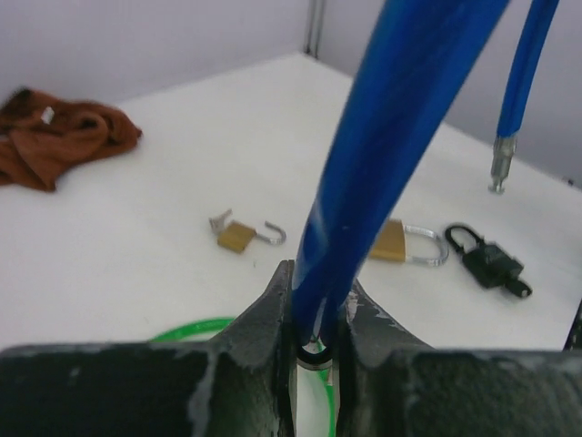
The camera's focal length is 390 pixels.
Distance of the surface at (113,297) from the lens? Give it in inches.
The depth is 15.5 inches.
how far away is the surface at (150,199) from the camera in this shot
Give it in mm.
It's about 498 millimeters away.
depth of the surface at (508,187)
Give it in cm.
The depth is 60.2 centimeters.
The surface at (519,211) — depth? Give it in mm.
557 millimeters or so.
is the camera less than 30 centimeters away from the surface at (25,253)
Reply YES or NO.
NO
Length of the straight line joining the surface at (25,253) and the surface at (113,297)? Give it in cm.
That's roughly 11.2 centimeters.
